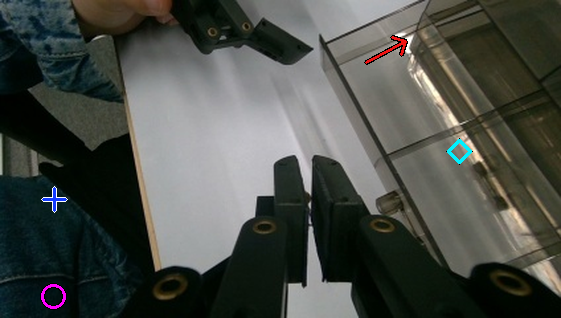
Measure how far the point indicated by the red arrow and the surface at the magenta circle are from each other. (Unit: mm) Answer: 329 mm
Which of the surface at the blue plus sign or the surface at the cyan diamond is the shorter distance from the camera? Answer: the surface at the cyan diamond
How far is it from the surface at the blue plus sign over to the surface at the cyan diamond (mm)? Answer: 360 mm
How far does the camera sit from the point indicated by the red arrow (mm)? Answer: 229 mm
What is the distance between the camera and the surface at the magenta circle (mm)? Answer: 208 mm
